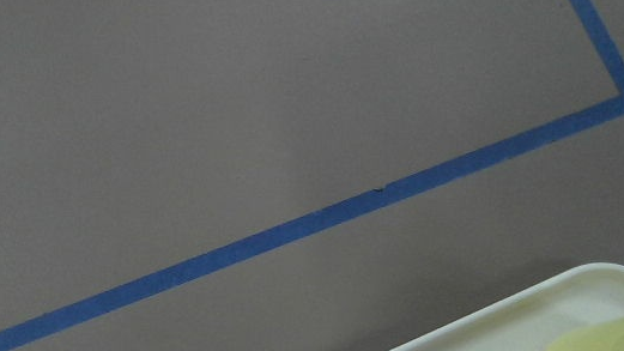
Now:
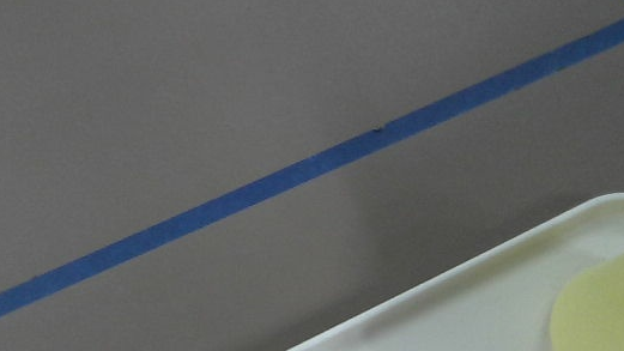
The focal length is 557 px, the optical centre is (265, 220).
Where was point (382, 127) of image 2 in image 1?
[384, 187]
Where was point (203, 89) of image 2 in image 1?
[216, 140]
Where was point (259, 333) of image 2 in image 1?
out of view
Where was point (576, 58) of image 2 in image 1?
[566, 132]
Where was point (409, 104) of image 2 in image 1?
[409, 167]
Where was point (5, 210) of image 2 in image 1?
[20, 246]
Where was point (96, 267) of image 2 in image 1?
[105, 306]
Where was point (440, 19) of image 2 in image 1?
[441, 89]
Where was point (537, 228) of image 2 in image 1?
[524, 291]
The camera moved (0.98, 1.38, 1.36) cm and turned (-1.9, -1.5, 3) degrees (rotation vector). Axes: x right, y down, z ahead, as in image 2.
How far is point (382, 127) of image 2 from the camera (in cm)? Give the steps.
Same point in image 1: (384, 187)
Lens distortion: small
With the camera's turn undone = (384, 187) rotated by (1.9, 1.5, -3) degrees = (397, 162)
Disparity in y = 162 − 127 = 35 px
Pixels from centre = 162 − 220 = -58 px
Depth = (focal length × move down − pixels from centre × move ahead) ÷ disparity = (557 × 1.38 − (-58) × 1.36) ÷ 35 = (768.66 − (-78.88)) ÷ 35 = 847.54 ÷ 35 = 24.2 cm
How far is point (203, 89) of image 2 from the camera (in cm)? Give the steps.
Same point in image 1: (216, 140)
Lens distortion: small
With the camera's turn undone = (216, 140) rotated by (1.9, 1.5, -3) degrees = (226, 124)
Disparity in y = 124 − 89 = 35 px
Pixels from centre = 124 − 220 = -96 px
Depth = (focal length × move down − pixels from centre × move ahead) ÷ disparity = (557 × 1.38 − (-96) × 1.36) ÷ 35 = (768.66 − (-130.56)) ÷ 35 = 899.22 ÷ 35 = 25.7 cm
